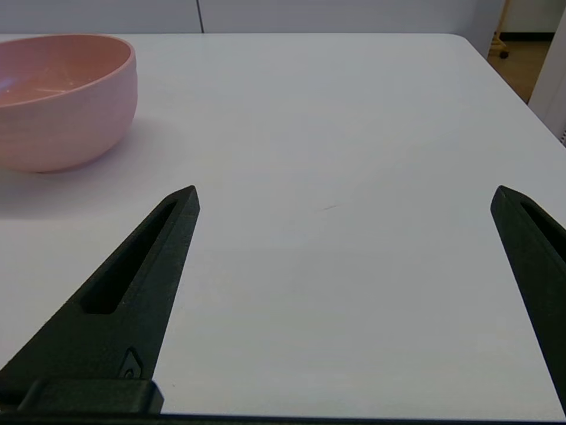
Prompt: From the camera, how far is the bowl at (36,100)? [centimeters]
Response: 28.1 cm

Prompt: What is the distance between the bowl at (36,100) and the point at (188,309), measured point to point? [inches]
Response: 7.3 in

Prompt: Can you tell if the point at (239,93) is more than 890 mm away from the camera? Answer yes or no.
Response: no

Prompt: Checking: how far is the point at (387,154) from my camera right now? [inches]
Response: 14.0 in

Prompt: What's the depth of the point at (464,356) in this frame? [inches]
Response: 8.2 in

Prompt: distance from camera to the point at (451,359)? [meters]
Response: 0.208 m

